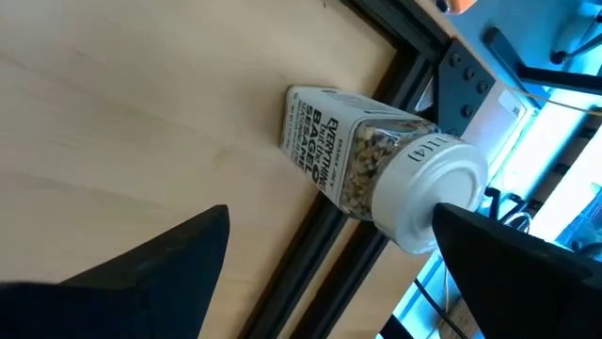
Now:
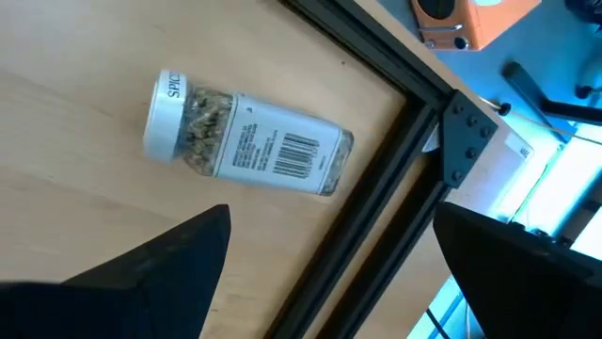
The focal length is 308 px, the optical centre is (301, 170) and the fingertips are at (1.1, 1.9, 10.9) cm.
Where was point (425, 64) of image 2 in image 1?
[421, 8]
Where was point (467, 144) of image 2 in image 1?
[463, 101]
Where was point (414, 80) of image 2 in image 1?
[406, 24]
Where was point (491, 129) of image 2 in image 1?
[488, 84]
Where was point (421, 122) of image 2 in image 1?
[415, 75]
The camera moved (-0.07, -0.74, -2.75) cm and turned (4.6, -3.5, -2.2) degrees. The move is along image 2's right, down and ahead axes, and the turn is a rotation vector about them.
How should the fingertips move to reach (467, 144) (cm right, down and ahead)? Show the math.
In image 1: (463, 101)
Lens distortion: small
Without the rotation = (463, 101) rotated by (-4.6, 3.5, 2.2) degrees = (487, 131)
Disparity in x = 487 − 467 = 20 px
Pixels from centre = 487 − 301 = 186 px
Depth = (focal length × move right − pixels from centre × move ahead) / disparity = (308 × (-0.07) − 186 × (-2.75)) / 20 = (-21.56 − (-511.5)) / 20 = 489.94 / 20 = 24.5 cm
Right of the camera ≈ 13.4 cm
Down from the camera ≈ -2.1 cm
From the fingertips = (right, down, depth) − fingertips = (13.4, -2.1, 24.5) − (1.1, 1.9, 10.9) = (12.3, -4.0, 13.6) cm
Between the fingers? no
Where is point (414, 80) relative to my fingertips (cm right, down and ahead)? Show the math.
In image 1: (406, 24)
Lens distortion: small
Without the rotation = (406, 24) rotated by (-4.6, 3.5, 2.2) degrees = (429, 55)
Disparity in y = 55 − 80 = -25 px
Pixels from centre = 55 − 170 = -115 px
Depth = (focal length × move down − pixels from centre × move ahead) / disparity = (308 × (-0.74) − (-115) × (-2.75)) / (-25) = (-227.92 − 316.25) / (-25) = -544.17 / (-25) = 21.8 cm
Right of the camera = (x − centre x) × depth / focal length = (414 − 301) × 21.8 / 308 = 8.0 cm
Down from the camera = (y − centre y) × depth / focal length = (80 − 170) × 21.8 / 308 = -6.4 cm
From the fingertips = (right, down, depth) − fingertips = (8.0, -6.4, 21.8) − (1.1, 1.9, 10.9) = (6.9, -8.3, 10.9) cm
Between the fingers? no
